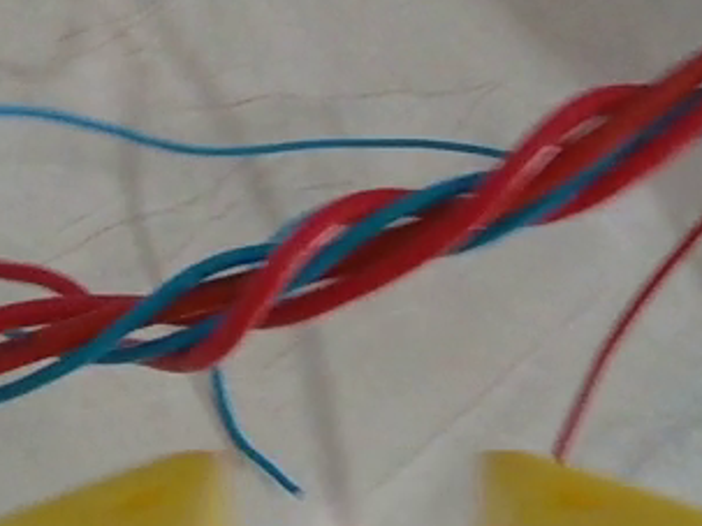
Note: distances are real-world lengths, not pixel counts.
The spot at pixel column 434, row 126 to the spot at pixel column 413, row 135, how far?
0.009 m
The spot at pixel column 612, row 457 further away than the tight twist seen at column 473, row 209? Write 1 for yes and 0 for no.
1
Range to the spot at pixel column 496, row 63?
0.268 m
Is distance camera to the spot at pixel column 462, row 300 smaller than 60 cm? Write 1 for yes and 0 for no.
1
